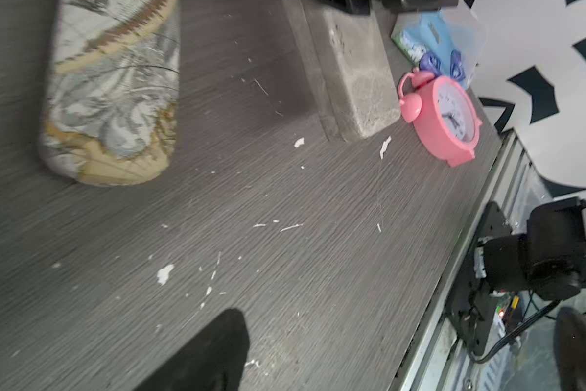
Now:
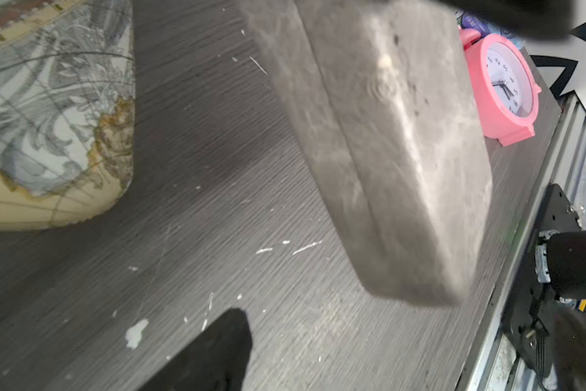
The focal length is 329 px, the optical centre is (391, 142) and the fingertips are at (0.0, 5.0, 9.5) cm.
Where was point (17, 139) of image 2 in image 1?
[110, 119]
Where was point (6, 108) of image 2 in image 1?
[104, 98]
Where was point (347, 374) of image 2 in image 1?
[319, 329]
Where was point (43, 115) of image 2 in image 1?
[126, 105]
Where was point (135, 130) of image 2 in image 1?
[177, 123]
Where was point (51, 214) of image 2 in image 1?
[123, 173]
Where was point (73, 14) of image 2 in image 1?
[146, 40]
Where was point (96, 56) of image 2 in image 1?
[158, 69]
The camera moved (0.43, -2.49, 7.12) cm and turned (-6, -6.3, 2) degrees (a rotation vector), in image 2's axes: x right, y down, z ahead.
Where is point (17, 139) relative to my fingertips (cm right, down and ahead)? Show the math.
Same point in image 1: (110, 119)
Lens distortion: small
With the camera's turn undone = (110, 119) rotated by (6, 6.3, -2) degrees = (164, 96)
Shift in x = 164 - 17 = 147 px
Pixels from centre = 164 - 391 = -227 px
Depth = (focal length * move right - pixels from centre * move ahead) / shift = (329 * 0.43 - (-227) * 7.12) / 147 = (141.47 - (-1616.24)) / 147 = 1757.71 / 147 = 12.0 cm
Right of the camera = (x - centre x) * depth / focal length = (17 - 391) * 12.0 / 329 = -13.6 cm
Down from the camera = (y - centre y) * depth / focal length = (139 - 142) * 12.0 / 329 = -0.1 cm
From the fingertips = (right, down, depth) - fingertips = (-13.6, -0.1, 12.0) - (0.0, 5.0, 9.5) = (-13.6, -5.1, 2.5) cm
If I closed now, would that point be between the fingertips? no
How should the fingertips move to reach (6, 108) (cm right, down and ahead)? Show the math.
Same point in image 1: (104, 98)
Lens distortion: small
With the camera's turn undone = (104, 98) rotated by (6, 6.3, -2) degrees = (156, 76)
Shift in x = 156 - 6 = 150 px
Pixels from centre = 156 - 391 = -235 px
Depth = (focal length * move right - pixels from centre * move ahead) / shift = (329 * 0.43 - (-235) * 7.12) / 150 = (141.47 - (-1673.2)) / 150 = 1814.67 / 150 = 12.1 cm
Right of the camera = (x - centre x) * depth / focal length = (6 - 391) * 12.1 / 329 = -14.2 cm
Down from the camera = (y - centre y) * depth / focal length = (108 - 142) * 12.1 / 329 = -1.3 cm
From the fingertips = (right, down, depth) - fingertips = (-14.2, -1.3, 12.1) - (0.0, 5.0, 9.5) = (-14.2, -6.3, 2.6) cm
If I closed now, would that point be between the fingertips? no
